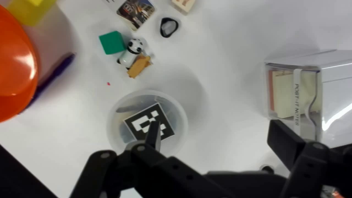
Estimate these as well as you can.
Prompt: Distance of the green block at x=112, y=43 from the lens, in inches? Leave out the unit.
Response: 12.4

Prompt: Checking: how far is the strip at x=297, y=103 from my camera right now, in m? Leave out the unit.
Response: 0.281

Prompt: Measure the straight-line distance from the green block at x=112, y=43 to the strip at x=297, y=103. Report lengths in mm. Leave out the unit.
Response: 286

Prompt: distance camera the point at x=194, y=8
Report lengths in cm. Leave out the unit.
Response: 33.9

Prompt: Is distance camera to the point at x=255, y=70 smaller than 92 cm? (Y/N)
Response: Y.

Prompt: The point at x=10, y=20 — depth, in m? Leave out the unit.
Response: 0.293

